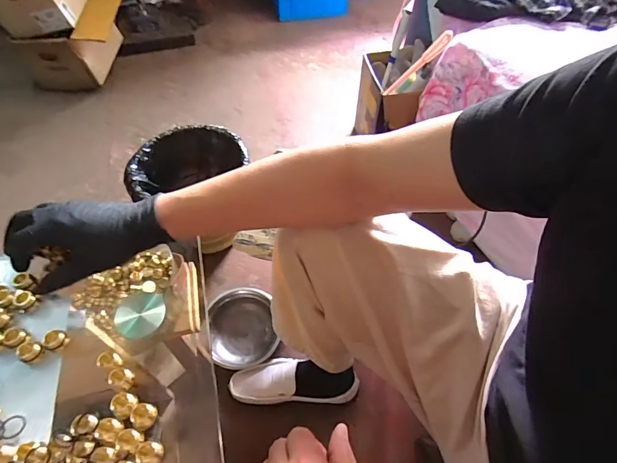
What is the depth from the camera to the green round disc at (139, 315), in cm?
40.9
